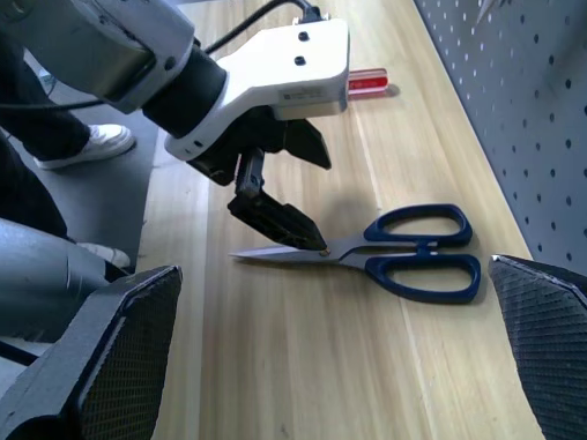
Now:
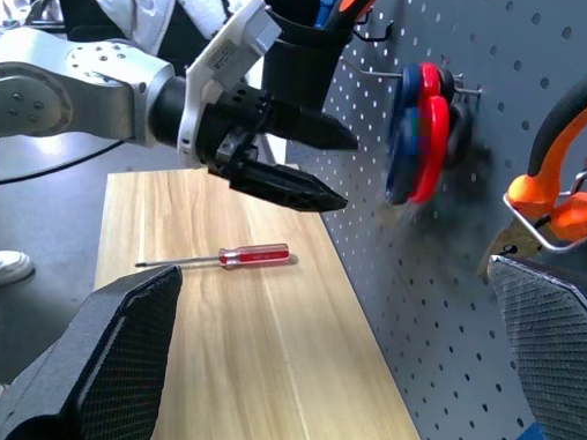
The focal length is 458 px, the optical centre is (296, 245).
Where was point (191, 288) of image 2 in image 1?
hidden
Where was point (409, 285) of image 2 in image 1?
[563, 93]
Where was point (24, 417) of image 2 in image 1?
on the gripper
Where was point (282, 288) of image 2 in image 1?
[377, 123]
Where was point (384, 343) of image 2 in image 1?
[511, 188]
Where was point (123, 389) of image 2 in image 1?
on the gripper
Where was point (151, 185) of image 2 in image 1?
[225, 12]
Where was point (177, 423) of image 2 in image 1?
[241, 271]
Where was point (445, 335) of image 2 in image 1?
out of view
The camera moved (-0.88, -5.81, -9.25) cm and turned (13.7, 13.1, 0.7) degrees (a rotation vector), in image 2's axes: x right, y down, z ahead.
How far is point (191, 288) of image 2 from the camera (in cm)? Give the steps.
In image 1: hidden, so can't triangulate
Depth: about 51.7 cm
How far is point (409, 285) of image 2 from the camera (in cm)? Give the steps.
In image 1: (563, 93)
Lens distortion: small
With the camera's turn undone = (563, 93) rotated by (-13.7, -13.1, -0.7) degrees = (428, 214)
Shift in y = 214 - 285 = -71 px
Pixels from centre = 214 - 245 = -31 px
Depth = (focal length * move down - pixels from centre * move ahead) / shift = (458 * (-5.81) - (-31) * (-9.25)) / (-71) = (-2660.98 - 286.75) / (-71) = -2947.73 / (-71) = 41.5 cm
